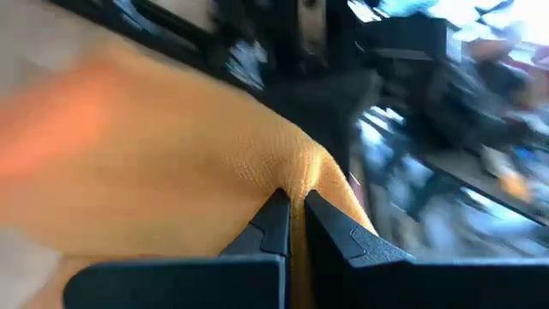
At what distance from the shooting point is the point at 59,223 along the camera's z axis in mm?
266

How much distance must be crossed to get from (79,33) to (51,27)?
2.8cm

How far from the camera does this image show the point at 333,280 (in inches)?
2.47

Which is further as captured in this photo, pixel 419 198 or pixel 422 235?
pixel 422 235

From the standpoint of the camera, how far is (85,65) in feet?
1.126

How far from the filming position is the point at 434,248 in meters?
2.229

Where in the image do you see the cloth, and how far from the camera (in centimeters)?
(295, 182), 9.8 centimeters

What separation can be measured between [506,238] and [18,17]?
135.07 inches

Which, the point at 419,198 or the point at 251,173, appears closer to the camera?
the point at 251,173

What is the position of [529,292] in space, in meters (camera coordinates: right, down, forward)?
(0.033, 0.018, 0.035)

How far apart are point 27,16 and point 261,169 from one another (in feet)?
1.310

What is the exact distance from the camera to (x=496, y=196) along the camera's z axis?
4.003 ft

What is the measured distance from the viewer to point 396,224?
1954mm

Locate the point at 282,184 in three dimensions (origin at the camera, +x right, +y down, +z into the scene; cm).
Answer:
(0.3, 1.0, 10.1)

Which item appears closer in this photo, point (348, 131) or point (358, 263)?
point (358, 263)

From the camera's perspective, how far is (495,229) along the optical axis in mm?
2632

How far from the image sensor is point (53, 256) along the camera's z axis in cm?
25.6

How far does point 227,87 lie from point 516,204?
5.174ft
